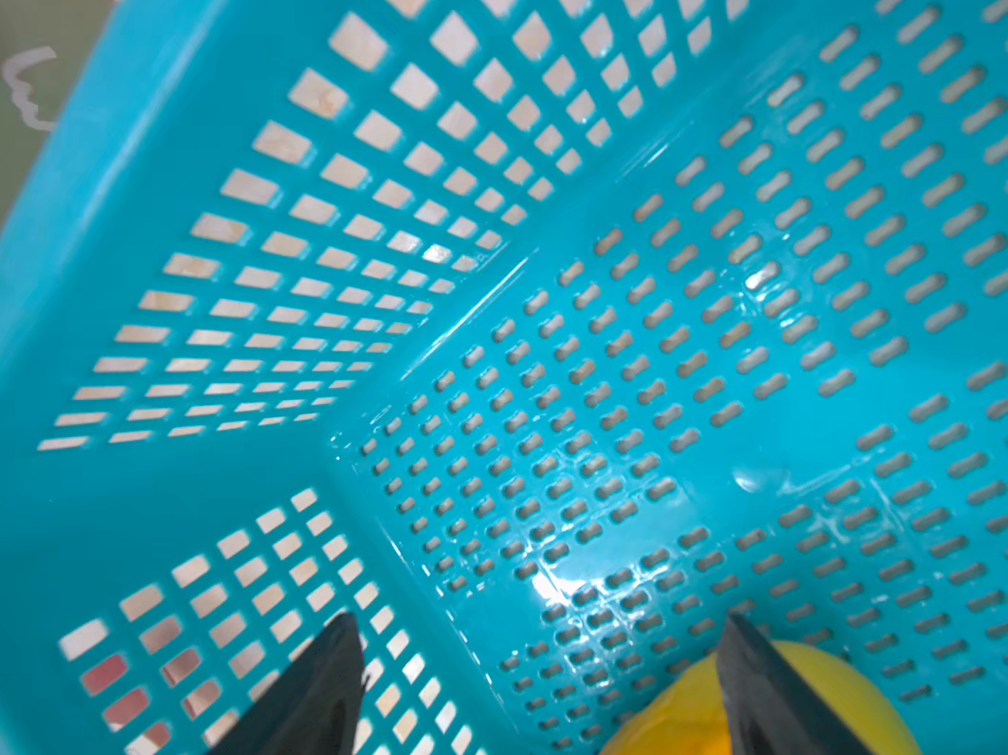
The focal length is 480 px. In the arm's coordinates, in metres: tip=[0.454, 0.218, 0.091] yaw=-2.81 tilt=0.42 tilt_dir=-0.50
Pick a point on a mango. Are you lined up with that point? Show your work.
Mango: pixel (670, 751)
Spot straight below the gripper: (612, 501)
Error right in the picture ~ 0.024 m
Error up in the picture ~ -0.050 m
Picture right, in the arm's axes = (cos(yaw), sin(yaw)) = (cos(-2.81), sin(-2.81)) = (-0.946, -0.326)
Picture up, in the arm's axes = (-sin(yaw), cos(yaw)) = (0.326, -0.946)
Move = error right * picture right + error up * picture up = 0.024 * (-0.946, -0.326) + (-0.050) * (0.326, -0.946) = (-0.039, 0.039) m
Goal = tip + move = (0.454, 0.218) + (-0.039, 0.039) = (0.415, 0.257) m
Distance to move = sqrt((-0.039)**2 + 0.039**2) = 0.055 m
Lined up (within 0.02 m)? 0.055 >= 0.02, so no
